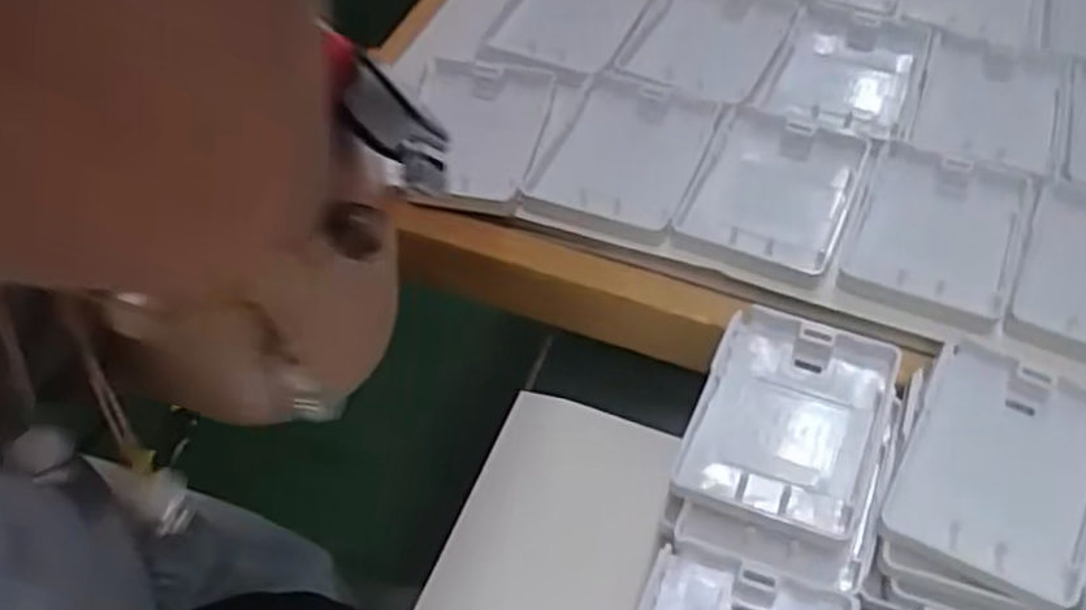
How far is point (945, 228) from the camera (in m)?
0.361
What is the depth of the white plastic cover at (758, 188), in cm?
37.6
